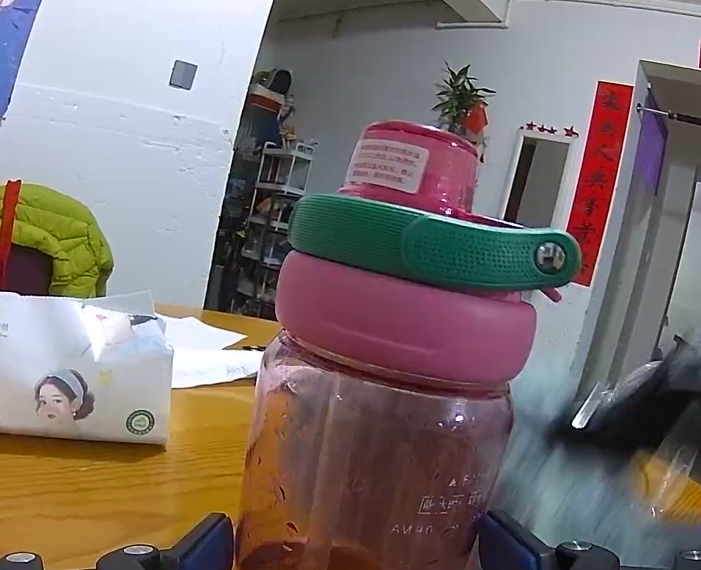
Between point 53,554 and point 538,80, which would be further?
point 538,80

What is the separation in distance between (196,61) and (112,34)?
0.316 meters

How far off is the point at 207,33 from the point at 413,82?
1.823 meters

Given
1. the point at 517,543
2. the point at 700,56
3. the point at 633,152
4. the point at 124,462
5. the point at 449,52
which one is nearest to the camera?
the point at 517,543

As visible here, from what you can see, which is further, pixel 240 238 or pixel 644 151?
pixel 240 238

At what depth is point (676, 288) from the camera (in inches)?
137.42

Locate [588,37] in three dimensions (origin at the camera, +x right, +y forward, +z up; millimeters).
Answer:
(1252, 2574, 1413)

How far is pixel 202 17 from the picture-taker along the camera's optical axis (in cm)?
161.0

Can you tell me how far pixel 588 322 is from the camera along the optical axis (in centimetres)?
260.9

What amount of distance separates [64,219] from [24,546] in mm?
1291

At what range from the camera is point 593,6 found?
8.385 ft

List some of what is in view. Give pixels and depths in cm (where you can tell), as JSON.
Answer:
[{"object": "green jacket", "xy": [23, 236], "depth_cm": 120.1}, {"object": "white tissue pack", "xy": [59, 376], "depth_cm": 28.9}, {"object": "blurred cloth", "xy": [550, 486]}, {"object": "clear pink water bottle", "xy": [374, 464]}]

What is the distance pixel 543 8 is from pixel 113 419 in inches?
126.51

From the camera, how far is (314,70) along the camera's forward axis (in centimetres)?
368.8

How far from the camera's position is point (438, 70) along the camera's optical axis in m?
3.112

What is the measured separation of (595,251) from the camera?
99.22 inches

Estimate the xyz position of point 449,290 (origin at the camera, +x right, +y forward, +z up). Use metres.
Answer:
(0.019, 0.105, -0.001)

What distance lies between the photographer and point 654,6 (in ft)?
7.634
